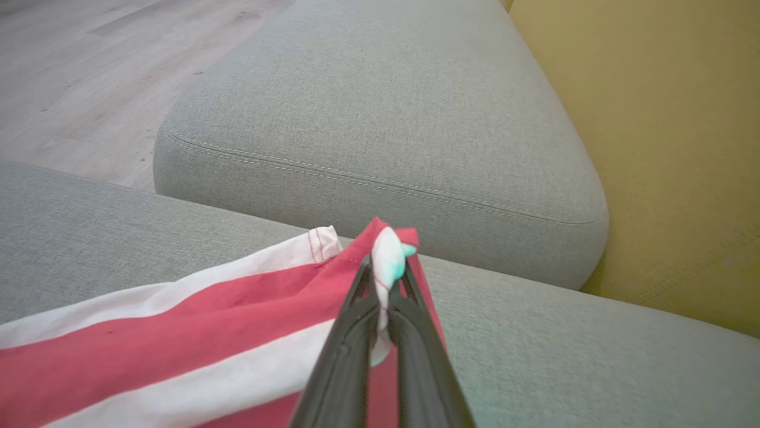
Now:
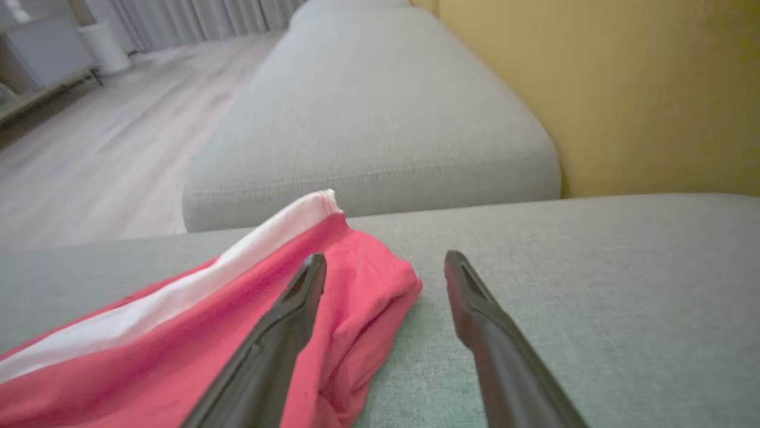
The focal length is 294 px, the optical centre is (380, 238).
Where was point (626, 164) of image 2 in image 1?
[684, 272]
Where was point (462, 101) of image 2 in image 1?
[526, 128]
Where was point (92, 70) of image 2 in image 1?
out of view
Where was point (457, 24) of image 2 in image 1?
[529, 28]
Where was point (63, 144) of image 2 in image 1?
[58, 11]
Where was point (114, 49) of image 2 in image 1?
out of view
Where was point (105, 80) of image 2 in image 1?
out of view
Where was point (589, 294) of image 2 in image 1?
out of view
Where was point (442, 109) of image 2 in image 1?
[503, 131]
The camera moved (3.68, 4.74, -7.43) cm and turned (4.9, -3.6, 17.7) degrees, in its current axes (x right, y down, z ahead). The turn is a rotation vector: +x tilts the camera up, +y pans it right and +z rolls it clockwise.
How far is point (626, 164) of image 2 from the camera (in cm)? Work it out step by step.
In image 1: (684, 272)
Lens distortion: too large to triangulate
Depth ≈ 34.7 cm
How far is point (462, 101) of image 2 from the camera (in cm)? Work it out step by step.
In image 1: (526, 128)
Lens distortion: small
Corrected for the turn = (526, 128) rotated by (-4.9, 3.6, -17.7) degrees = (507, 111)
Shift in x = 507 - 462 = 45 px
Pixels from centre = 507 - 380 = 127 px
Depth = (focal length × move right - pixels from centre × move ahead) / shift = (294 × 3.68 - 127 × (-7.43)) / 45 = (1081.92 - (-943.61)) / 45 = 2025.53 / 45 = 45.0 cm
